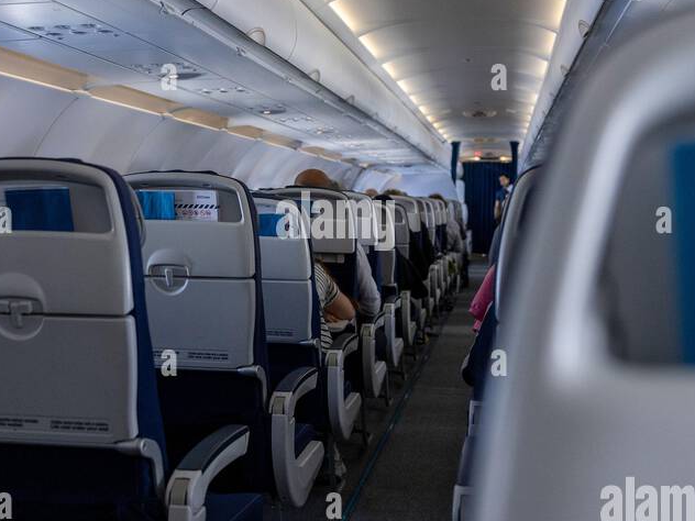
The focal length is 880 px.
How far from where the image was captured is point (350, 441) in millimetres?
6697

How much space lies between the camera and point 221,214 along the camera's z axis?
12.0 feet

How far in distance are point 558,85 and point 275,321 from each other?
26.1ft

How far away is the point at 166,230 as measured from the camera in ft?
12.0

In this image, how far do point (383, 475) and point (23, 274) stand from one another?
390 centimetres

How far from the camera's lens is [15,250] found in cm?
237

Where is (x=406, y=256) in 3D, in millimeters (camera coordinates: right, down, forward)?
(616, -37, 9292)

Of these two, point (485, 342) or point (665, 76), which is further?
point (485, 342)

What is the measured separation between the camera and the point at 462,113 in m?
22.1

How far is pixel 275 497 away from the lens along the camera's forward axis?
4.02 meters

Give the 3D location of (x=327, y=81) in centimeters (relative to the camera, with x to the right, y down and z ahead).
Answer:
(-23, -201, 1000)

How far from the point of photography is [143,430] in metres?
2.47

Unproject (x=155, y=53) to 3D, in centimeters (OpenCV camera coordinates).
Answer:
(-156, -168, 716)

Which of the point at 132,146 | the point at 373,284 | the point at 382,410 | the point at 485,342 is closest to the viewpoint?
the point at 485,342

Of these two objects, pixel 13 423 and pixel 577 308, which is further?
pixel 13 423

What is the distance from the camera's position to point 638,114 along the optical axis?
695mm

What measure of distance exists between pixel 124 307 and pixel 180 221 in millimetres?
1318

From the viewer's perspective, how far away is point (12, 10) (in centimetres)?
553

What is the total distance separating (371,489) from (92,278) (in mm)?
3613

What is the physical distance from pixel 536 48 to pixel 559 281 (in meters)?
13.5

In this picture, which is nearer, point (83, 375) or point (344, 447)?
point (83, 375)

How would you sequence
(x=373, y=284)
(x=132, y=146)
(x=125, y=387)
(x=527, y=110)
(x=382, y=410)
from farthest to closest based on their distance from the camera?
1. (x=527, y=110)
2. (x=132, y=146)
3. (x=382, y=410)
4. (x=373, y=284)
5. (x=125, y=387)

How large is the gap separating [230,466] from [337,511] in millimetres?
1292
